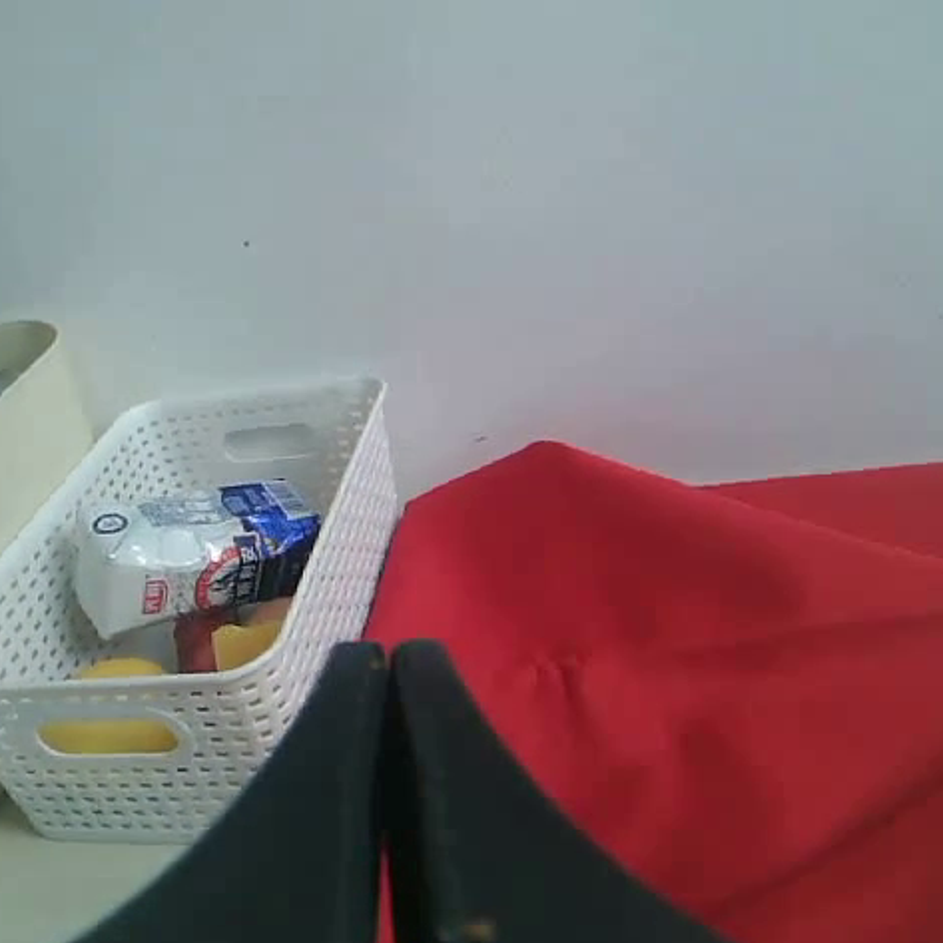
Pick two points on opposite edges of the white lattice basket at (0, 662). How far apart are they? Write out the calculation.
Real span ~ 24.1 cm
Edges: (14, 799), (366, 381)
Apparent span = sqrt((366 - 14)**2 + (799 - 381)**2) = 546 px
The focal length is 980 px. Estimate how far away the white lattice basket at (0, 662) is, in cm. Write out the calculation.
Depth = focal length * real span / apparent span = 980 * 24.1 / 546 = 43.3 cm
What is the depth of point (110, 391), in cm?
53.2
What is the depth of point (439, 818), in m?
0.08
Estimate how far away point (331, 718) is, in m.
0.10
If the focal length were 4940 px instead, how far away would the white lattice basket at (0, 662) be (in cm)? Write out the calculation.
Depth = focal length * real span / apparent span = 4940 * 24.1 / 546 = 218.0 cm
